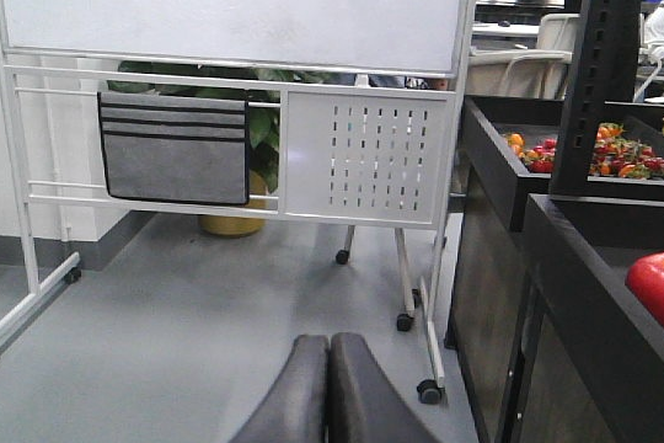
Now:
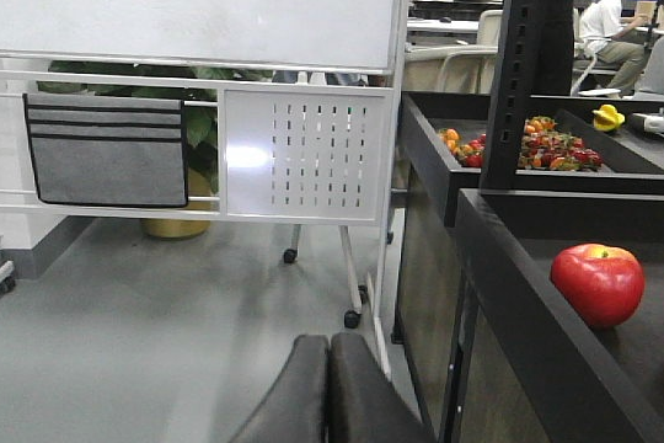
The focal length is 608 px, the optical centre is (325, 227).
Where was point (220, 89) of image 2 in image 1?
[284, 90]
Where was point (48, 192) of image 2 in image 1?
[117, 187]
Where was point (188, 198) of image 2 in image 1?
[249, 197]
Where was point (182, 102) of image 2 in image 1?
[246, 103]
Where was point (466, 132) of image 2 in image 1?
[530, 137]
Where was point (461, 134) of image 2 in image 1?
[526, 139]
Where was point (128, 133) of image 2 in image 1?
[194, 132]
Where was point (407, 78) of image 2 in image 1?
[470, 81]
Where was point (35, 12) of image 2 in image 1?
[111, 15]
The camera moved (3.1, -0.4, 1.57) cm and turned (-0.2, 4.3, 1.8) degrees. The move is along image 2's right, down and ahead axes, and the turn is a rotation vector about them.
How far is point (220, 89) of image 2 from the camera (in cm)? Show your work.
In image 1: (284, 90)
Lens distortion: small
Without the rotation = (284, 90) rotated by (0.2, -4.3, -1.8) degrees = (233, 89)
Shift in x = 233 - 220 = 13 px
Pixels from centre = 233 - 325 = -92 px
Depth = (focal length · move right - pixels from centre · move ahead) / shift = (608 · 3.1 - (-92) · 1.57) / 13 = (1884.8 - (-144.44)) / 13 = 2029.24 / 13 = 156.1 cm
